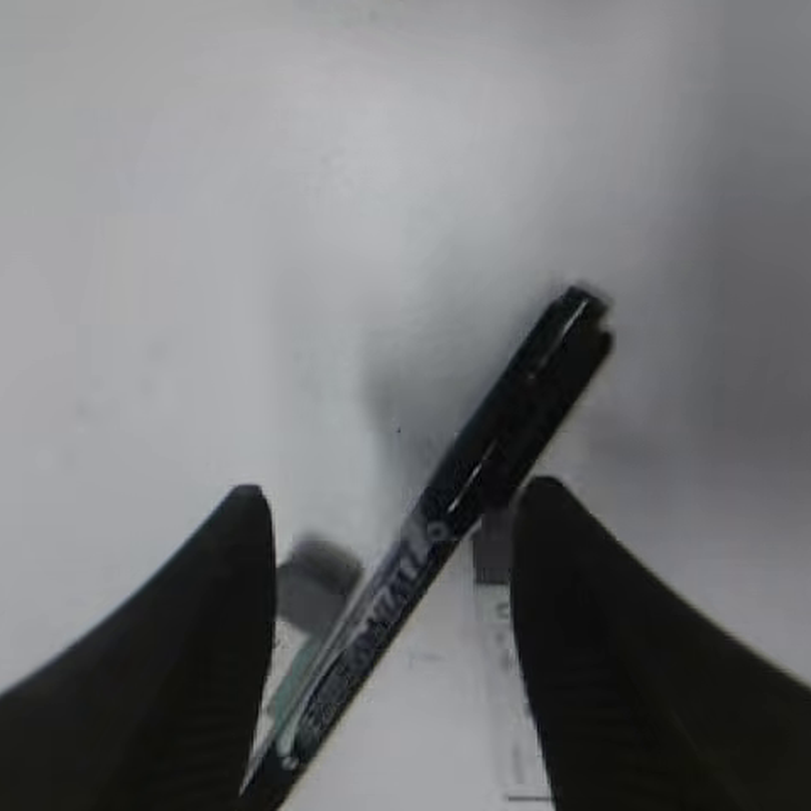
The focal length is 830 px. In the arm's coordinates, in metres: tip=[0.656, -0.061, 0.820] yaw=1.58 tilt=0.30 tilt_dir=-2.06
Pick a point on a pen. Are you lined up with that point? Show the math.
Pen: at (500, 446)
Spot straight below the gripper: (442, 458)
Offset right in the picture ≈ 0.011 m
Offset up in the picture ≈ 0.004 m
Picture right, in the arm's axes = (cos(yaw), sin(yaw)) = (cos(1.58), sin(1.58)) = (-0.009, 1.000)
Picture up, in the arm's axes = (-sin(yaw), cos(yaw)) = (-1.000, -0.009)
Move = offset right · picture right + offset up · picture up = 0.011 · (-0.009, 1.000) + 0.004 · (-1.000, -0.009) = (-0.004, 0.011) m
New position = tip + move = (0.656, -0.061) + (-0.004, 0.011) = (0.652, -0.050) m
Distance to move = √((-0.004)² + 0.011²) = 0.012 m
Lined up (within 0.02 m)? 0.012 < 0.02, so yes
